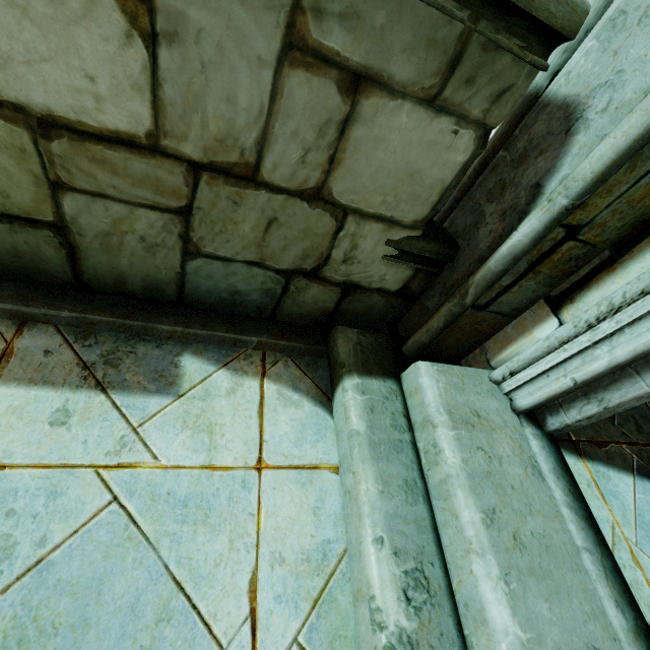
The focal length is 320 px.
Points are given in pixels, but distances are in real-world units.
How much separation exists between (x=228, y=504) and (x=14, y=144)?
1.42 metres

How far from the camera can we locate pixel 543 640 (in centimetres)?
98

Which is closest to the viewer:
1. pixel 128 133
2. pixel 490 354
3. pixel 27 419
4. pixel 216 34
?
pixel 216 34

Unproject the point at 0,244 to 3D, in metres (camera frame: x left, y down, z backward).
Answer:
(1.29, -0.32, -1.29)

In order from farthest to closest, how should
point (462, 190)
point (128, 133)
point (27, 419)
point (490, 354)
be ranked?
point (490, 354) → point (462, 190) → point (27, 419) → point (128, 133)

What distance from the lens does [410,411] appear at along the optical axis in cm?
151

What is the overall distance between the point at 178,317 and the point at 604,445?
2.37 metres

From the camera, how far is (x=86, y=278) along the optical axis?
1.48 metres

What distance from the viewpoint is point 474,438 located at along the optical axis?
4.42 ft

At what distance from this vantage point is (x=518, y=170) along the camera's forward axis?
129cm

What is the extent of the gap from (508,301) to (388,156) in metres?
0.86

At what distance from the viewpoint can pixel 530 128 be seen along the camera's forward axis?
126 centimetres

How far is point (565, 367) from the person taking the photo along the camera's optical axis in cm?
135

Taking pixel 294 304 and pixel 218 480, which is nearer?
pixel 218 480

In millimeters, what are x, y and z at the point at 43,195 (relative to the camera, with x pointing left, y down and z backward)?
(1000, -460, -1153)

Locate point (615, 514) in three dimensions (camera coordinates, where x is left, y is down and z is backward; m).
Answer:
(-1.34, 0.88, -1.50)

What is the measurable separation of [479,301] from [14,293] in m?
2.06

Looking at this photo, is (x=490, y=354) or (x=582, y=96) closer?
(x=582, y=96)

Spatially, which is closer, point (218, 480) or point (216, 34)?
point (216, 34)

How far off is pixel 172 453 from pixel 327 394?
2.54 ft

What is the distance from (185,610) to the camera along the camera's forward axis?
1062 mm

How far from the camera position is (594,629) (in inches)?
41.5

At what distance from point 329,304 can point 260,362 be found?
0.48 meters
